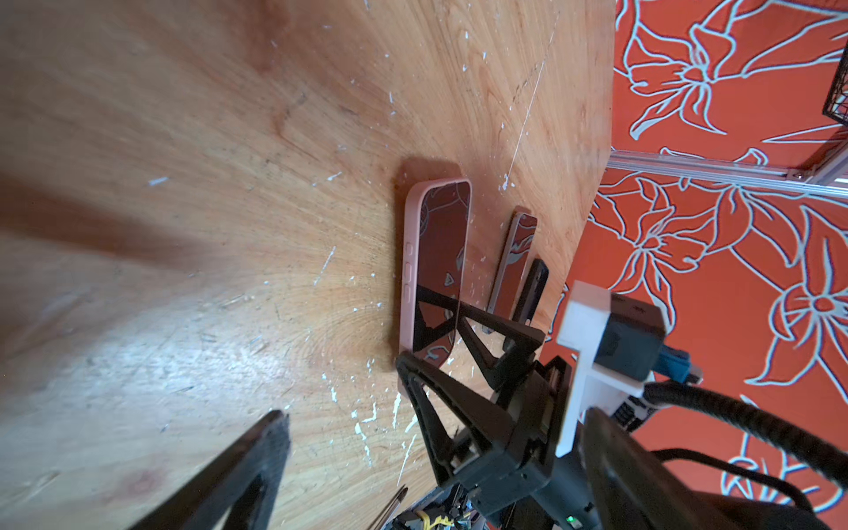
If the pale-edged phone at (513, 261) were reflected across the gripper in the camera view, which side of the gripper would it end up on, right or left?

Left.

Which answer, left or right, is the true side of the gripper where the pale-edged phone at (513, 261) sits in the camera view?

Right.

